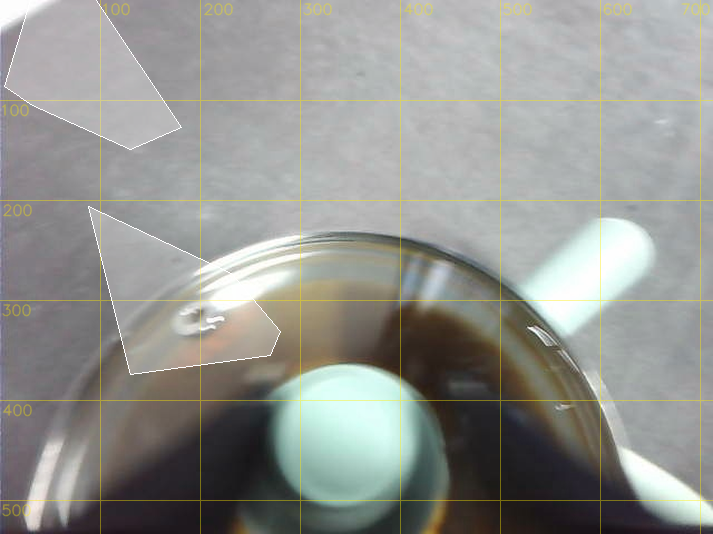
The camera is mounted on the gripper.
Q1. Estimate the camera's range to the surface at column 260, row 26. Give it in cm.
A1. 46.4 centimetres

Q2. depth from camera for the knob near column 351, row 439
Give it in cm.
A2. 10.6 centimetres

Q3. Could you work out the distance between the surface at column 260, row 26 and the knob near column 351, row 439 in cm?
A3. 45.1 centimetres

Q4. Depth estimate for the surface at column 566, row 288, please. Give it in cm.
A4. 20.0 centimetres

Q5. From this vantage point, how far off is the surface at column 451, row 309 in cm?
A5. 16.6 centimetres

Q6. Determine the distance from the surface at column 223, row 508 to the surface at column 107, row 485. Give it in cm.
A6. 7.2 centimetres

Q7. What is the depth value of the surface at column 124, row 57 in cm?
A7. 43.4 centimetres

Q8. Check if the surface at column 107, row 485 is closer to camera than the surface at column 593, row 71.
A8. Yep

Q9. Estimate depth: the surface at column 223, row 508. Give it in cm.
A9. 8.4 centimetres

